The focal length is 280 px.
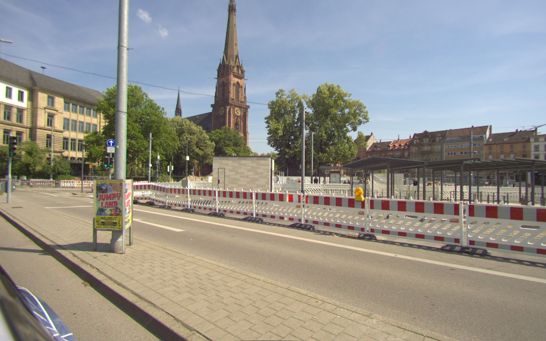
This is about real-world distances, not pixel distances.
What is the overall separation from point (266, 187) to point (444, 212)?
1185cm

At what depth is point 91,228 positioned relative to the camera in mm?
7417

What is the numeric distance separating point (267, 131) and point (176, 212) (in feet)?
151

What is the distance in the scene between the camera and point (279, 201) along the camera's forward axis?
381 inches

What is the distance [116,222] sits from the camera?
9323mm

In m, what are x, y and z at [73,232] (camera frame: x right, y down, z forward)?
(-4.69, 1.47, 6.82)

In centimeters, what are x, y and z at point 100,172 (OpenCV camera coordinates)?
(-4187, 84, 7071)

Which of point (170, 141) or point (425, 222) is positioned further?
point (170, 141)

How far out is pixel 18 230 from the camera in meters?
7.65

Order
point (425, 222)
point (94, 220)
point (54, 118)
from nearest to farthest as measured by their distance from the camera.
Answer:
1. point (94, 220)
2. point (425, 222)
3. point (54, 118)

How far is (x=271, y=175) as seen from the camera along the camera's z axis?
18.9m

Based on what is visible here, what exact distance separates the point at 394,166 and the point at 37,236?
15.1 metres

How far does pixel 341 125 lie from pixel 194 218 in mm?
47546

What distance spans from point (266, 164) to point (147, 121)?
174 ft

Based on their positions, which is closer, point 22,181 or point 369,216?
point 369,216

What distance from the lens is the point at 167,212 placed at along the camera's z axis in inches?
519

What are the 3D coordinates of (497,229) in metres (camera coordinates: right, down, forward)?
(8.17, 2.09, 10.15)

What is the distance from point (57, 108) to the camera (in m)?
62.2

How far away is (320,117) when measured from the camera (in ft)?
183

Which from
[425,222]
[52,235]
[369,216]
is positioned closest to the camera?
[52,235]

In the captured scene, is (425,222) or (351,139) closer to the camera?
(425,222)

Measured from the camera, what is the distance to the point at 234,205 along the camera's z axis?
58.3ft

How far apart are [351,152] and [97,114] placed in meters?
63.2
